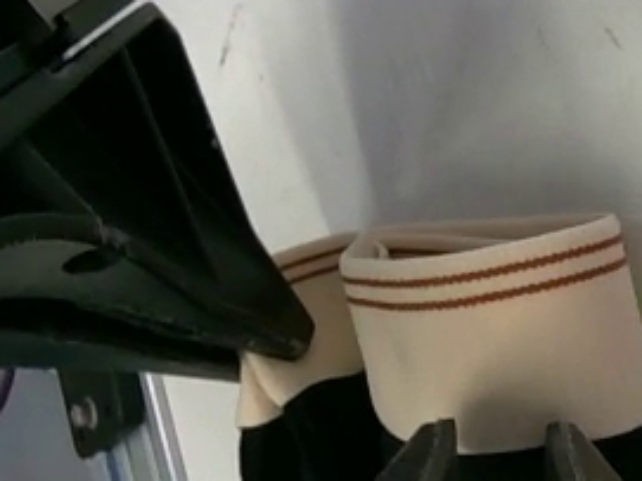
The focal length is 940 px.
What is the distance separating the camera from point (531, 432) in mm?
149

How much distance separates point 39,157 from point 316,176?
12.4 cm

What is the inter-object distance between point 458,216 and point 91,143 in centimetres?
8.1

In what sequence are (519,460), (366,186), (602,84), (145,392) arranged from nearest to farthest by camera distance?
(519,460)
(602,84)
(366,186)
(145,392)

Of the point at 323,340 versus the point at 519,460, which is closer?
the point at 519,460

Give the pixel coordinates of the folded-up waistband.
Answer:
[491, 318]

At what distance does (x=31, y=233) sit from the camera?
0.133 metres

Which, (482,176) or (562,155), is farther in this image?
(482,176)

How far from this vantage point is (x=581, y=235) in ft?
0.487

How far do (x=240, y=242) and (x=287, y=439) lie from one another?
0.044 metres

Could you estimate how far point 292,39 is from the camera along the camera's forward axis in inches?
10.59

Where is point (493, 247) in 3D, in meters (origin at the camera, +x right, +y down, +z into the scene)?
(0.028, 0.001, 0.148)

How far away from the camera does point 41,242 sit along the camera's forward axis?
0.447 feet

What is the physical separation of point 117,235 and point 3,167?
2.0cm

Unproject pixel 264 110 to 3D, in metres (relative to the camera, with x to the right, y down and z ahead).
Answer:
(-0.016, -0.039, 0.287)

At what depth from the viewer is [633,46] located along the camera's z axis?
16.3 cm

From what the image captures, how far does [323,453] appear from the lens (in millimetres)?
209

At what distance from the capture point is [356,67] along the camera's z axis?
24.3 centimetres
